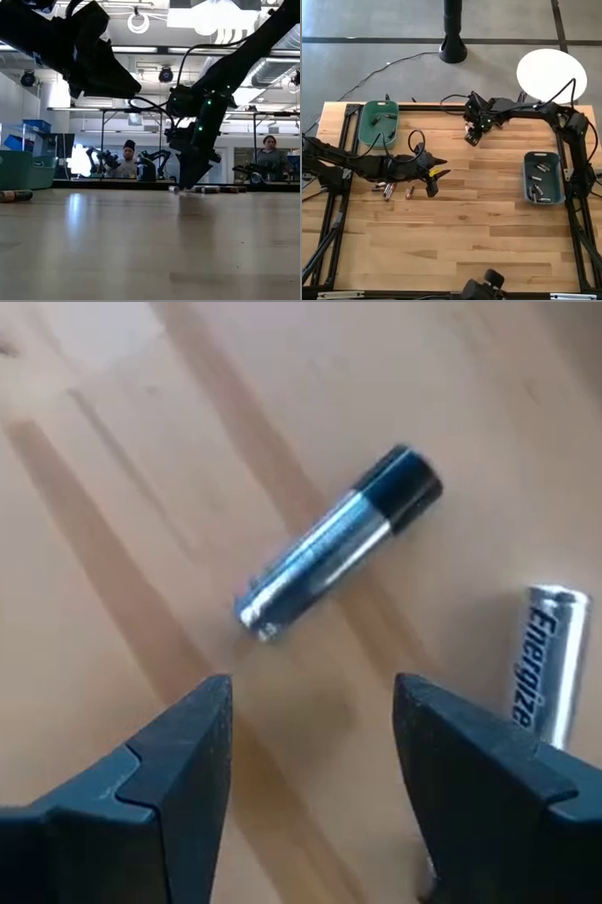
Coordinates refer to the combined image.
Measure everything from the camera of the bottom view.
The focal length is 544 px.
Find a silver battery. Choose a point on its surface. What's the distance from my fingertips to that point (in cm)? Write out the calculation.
Where the fingertips would meet: at (321, 695), depth: about 10.9 cm
Silver battery: at (337, 542), depth: about 10.6 cm
Forward = object depth - fingertip depth = 10.6 - 10.9 = -0.3 cm
Right of the fingertips: about 0.3 cm
Down from the fingertips: about -3.0 cm
Total distance = sqrt(forward^2 + right^2 + down^2) = sqrt((-0.3)^2 + 0.3^2 + (-3.0)^2) = 3.0 cm
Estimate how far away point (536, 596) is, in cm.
11.3
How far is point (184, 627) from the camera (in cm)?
12.0
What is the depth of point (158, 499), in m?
0.12
